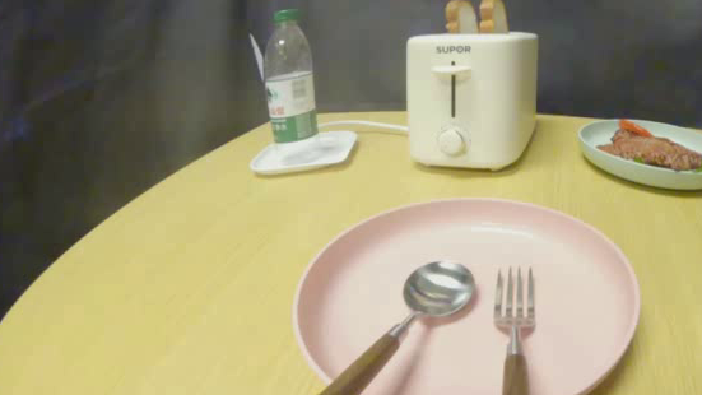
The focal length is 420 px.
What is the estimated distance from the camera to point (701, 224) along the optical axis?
0.27 meters

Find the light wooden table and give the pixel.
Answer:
(150,349)

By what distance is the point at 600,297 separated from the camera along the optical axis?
0.680 feet

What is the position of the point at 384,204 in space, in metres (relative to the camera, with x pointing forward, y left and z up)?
(0.400, -0.032, -0.008)

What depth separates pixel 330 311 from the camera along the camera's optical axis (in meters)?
0.25

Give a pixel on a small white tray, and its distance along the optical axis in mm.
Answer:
[306, 154], 540 mm

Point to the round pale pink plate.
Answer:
(585, 284)

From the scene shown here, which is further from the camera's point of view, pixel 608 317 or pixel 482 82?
pixel 482 82

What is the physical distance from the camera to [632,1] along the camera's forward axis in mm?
547

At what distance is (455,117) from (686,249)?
0.26m

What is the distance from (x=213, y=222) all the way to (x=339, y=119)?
0.38 metres

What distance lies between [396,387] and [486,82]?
31.9 cm

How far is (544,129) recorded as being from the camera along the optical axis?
55.5cm

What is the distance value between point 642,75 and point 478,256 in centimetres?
60.3

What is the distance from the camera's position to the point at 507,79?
374 mm

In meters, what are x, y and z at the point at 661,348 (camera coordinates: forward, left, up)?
(0.168, -0.166, -0.097)

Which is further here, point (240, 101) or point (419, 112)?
point (240, 101)

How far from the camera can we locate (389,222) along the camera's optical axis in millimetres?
314

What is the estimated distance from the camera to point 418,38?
0.40m
